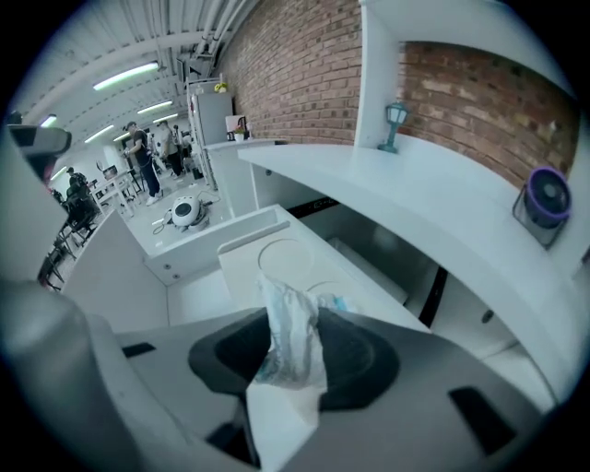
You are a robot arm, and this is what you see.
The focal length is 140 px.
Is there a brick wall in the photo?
Yes, there is.
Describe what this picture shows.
A fisheye view shows a gripper with a crumpled, pale piece of material at its jaws above an open white drawer, with a brick wall behind and people in a large room in the background.
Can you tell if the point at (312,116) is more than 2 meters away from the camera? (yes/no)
no
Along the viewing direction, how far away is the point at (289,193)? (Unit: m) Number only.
0.328
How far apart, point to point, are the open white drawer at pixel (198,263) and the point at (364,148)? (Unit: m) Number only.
0.517
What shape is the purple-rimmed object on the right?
Its purple rim is round.
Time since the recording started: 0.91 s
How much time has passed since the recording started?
0.91 s
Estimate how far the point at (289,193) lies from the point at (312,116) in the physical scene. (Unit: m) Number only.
0.826
